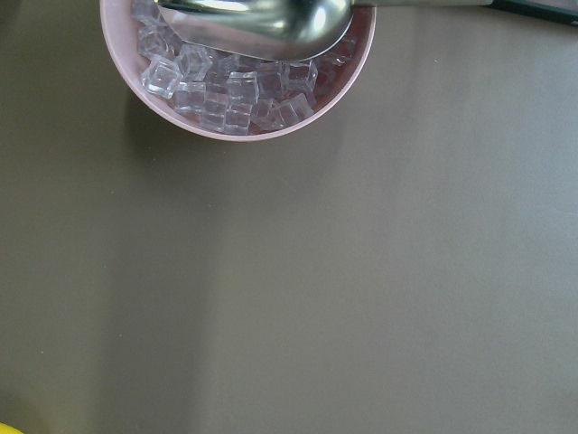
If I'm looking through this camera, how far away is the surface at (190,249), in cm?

About 38.7 centimetres.

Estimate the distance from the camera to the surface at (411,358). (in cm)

39.4 centimetres or so.

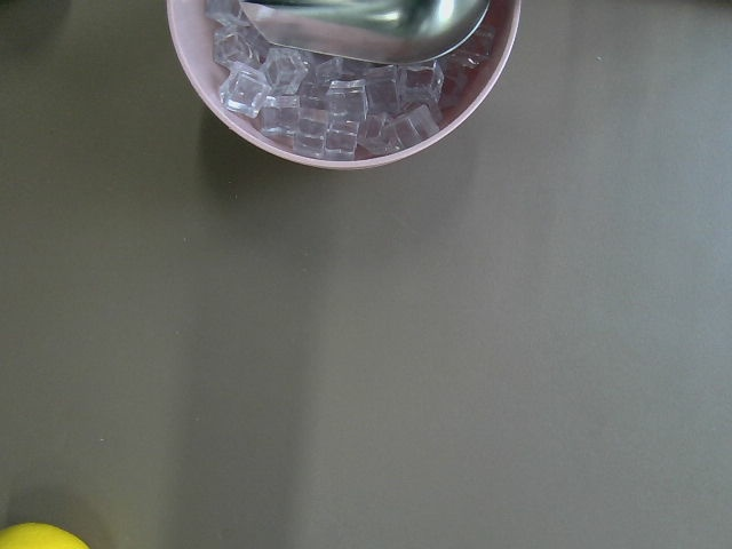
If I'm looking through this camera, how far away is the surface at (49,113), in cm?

About 39.3 centimetres.

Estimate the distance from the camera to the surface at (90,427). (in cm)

38.5 centimetres or so.

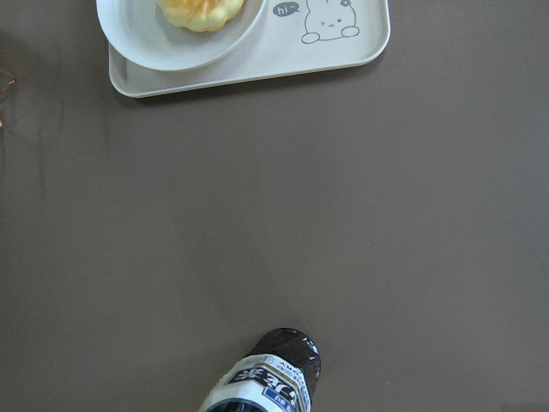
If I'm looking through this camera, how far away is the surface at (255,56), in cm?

About 42.1 centimetres.

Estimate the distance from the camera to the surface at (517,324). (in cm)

35.3 centimetres or so.

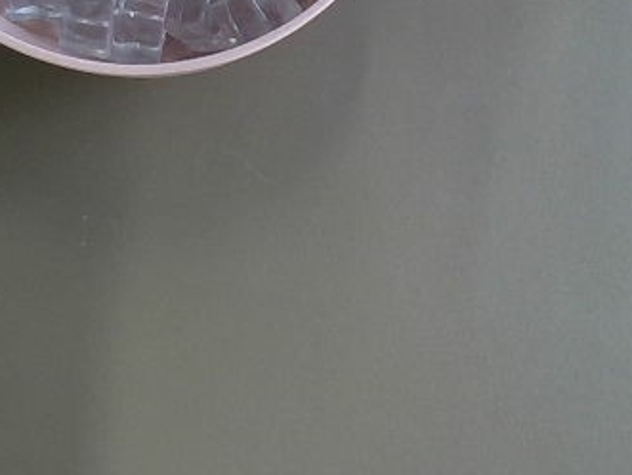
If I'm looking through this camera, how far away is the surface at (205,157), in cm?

About 38.5 centimetres.

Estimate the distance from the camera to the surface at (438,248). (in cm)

39.5 centimetres or so.

